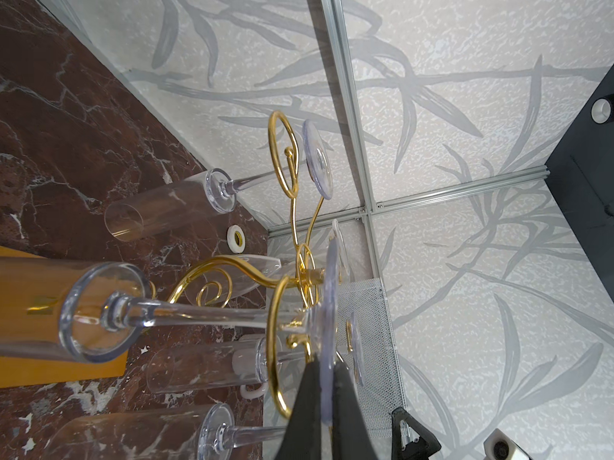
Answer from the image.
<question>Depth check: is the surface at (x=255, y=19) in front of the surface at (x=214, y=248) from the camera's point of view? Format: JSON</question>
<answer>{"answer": true}</answer>
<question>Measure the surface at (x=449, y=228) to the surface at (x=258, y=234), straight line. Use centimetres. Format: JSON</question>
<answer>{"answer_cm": 63.2}</answer>
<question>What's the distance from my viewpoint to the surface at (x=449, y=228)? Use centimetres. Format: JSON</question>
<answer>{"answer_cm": 81.7}</answer>
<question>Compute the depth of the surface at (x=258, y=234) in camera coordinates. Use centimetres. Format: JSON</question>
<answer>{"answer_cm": 87.6}</answer>
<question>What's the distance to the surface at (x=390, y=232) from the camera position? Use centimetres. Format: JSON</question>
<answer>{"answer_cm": 88.0}</answer>
